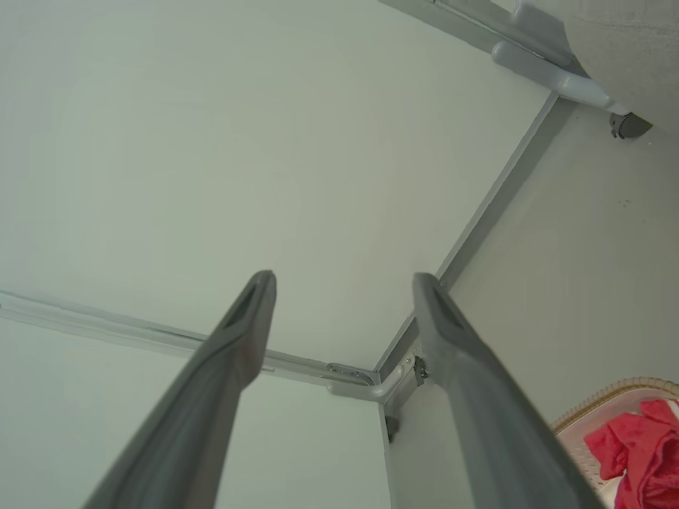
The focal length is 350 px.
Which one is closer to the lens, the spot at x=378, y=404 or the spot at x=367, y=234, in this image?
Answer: spot at x=367, y=234
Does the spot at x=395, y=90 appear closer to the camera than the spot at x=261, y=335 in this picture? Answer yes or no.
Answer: no
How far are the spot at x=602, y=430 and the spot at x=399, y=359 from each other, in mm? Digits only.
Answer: 790
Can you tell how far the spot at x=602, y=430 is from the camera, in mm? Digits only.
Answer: 390
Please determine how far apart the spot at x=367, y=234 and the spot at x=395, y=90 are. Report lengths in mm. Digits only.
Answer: 340
